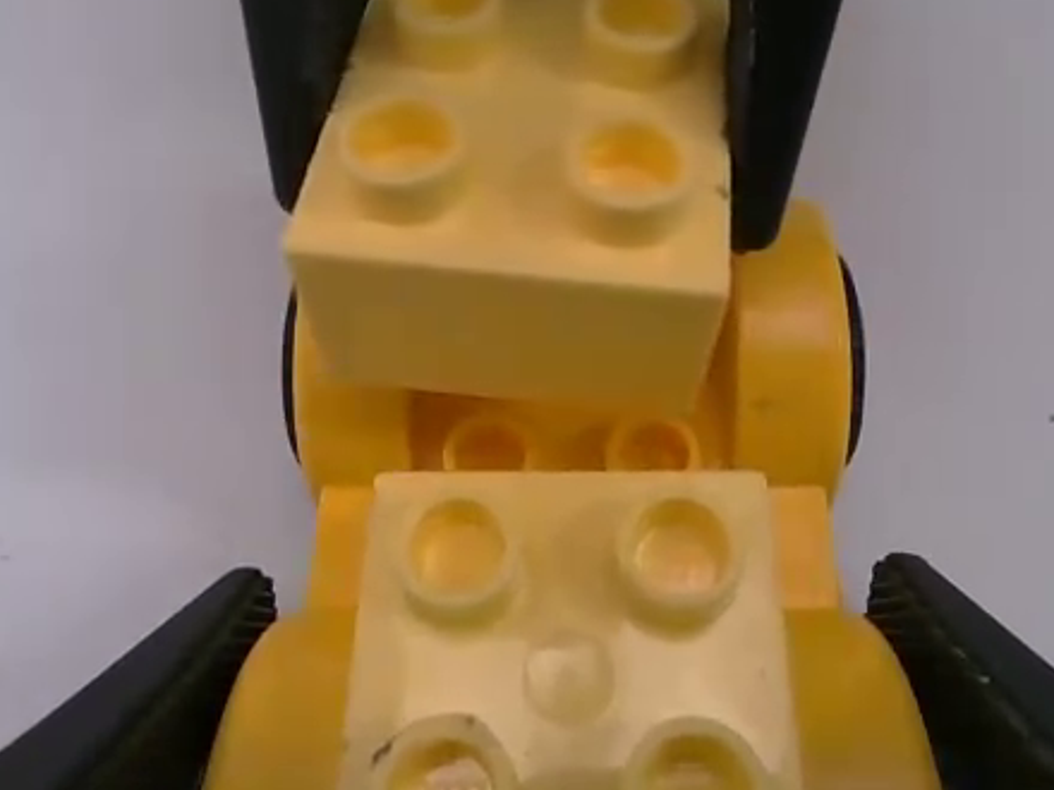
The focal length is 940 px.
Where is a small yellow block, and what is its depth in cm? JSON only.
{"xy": [571, 673], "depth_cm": 6.6}
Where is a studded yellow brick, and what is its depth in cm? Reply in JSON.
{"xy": [506, 233], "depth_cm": 7.3}
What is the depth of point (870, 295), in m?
0.13
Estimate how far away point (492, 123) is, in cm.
7.8
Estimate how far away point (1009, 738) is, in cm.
6.0
